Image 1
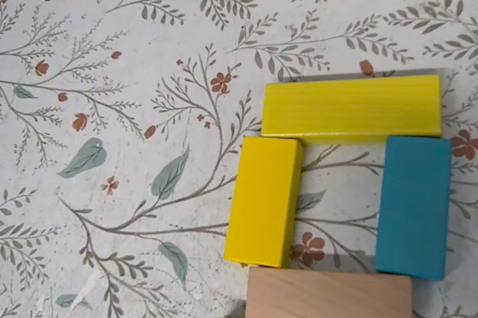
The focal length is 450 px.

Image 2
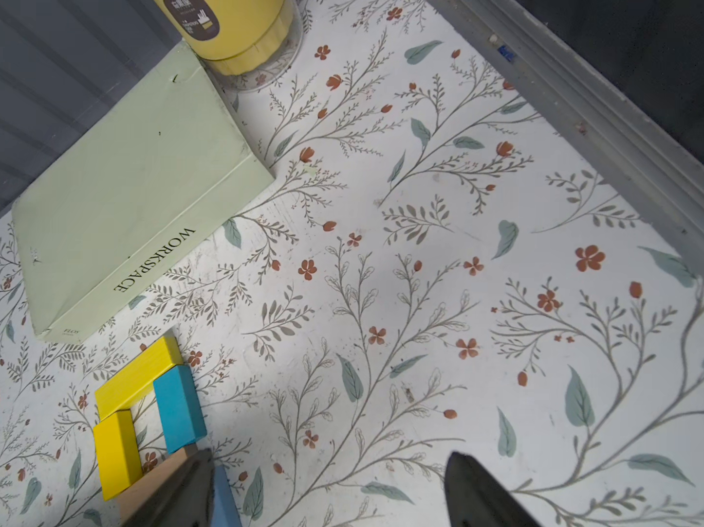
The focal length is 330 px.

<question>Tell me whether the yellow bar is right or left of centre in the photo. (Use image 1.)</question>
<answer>right</answer>
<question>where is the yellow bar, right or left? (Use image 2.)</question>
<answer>left</answer>
